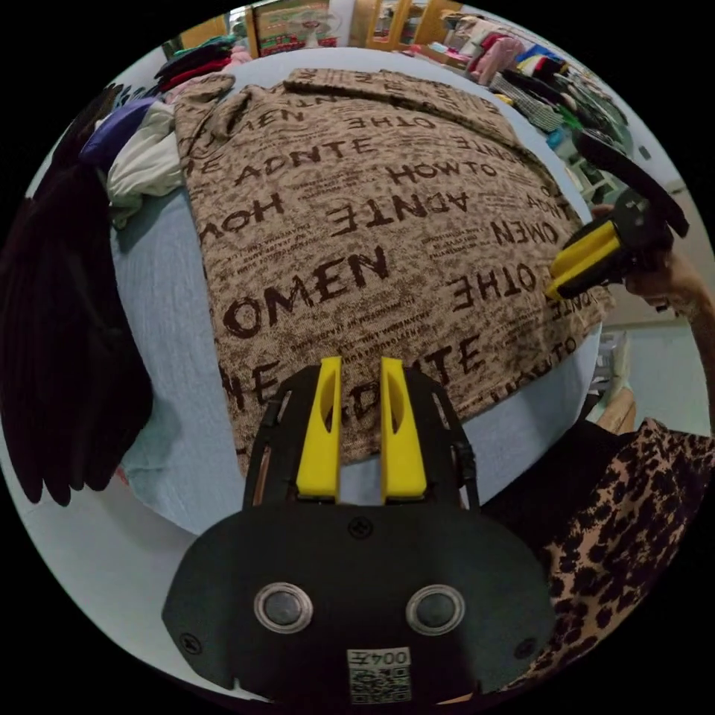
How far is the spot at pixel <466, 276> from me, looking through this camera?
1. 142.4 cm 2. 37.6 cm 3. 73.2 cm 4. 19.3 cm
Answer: 4
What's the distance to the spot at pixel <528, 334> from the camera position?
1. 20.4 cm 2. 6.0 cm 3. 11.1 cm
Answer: 1
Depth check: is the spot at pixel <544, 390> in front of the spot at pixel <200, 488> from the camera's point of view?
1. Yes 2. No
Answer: 2
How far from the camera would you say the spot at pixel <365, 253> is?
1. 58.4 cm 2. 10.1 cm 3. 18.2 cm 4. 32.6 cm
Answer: 3
